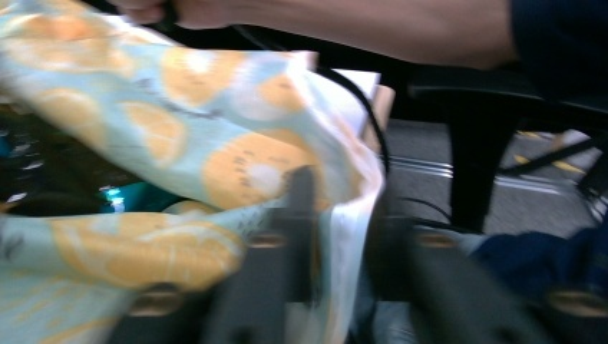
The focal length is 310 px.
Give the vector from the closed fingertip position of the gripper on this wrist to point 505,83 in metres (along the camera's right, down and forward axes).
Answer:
(0.230, -0.113, 0.255)

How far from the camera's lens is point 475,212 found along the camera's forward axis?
496 millimetres

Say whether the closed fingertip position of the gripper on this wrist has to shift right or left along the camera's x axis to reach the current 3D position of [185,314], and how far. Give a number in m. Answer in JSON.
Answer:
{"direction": "left", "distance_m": 0.032}

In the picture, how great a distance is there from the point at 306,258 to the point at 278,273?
19 millimetres

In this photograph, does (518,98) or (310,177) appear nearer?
(310,177)

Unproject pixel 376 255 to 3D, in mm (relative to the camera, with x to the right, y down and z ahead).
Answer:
(20, 23, 84)

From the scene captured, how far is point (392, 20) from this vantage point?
0.889ft

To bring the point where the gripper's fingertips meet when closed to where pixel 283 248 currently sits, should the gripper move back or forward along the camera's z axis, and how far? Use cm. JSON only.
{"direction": "back", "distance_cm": 4.5}

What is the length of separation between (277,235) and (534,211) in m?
1.475

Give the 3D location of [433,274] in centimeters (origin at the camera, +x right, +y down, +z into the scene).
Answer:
(2.6, 2.1, 6.3)

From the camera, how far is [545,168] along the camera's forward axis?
1.371 metres

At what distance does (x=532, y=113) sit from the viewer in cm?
37.6

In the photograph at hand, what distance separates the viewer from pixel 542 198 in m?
1.260

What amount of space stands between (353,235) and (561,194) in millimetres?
1577

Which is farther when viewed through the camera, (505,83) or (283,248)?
(505,83)

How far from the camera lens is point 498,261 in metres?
0.323

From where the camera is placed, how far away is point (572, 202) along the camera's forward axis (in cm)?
123.1

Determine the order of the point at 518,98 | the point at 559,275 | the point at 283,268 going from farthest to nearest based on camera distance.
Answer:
the point at 518,98 → the point at 559,275 → the point at 283,268

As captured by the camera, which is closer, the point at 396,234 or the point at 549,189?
the point at 396,234

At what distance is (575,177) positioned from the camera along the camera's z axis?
1323 millimetres

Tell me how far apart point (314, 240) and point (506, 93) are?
0.386 m

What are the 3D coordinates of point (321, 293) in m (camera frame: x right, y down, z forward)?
(0.005, 0.034, 0.086)

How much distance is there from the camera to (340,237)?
85mm

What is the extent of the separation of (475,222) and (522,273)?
0.218m

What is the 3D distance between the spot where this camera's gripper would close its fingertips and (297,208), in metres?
0.031

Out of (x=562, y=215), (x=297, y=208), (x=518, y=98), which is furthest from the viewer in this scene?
(x=562, y=215)
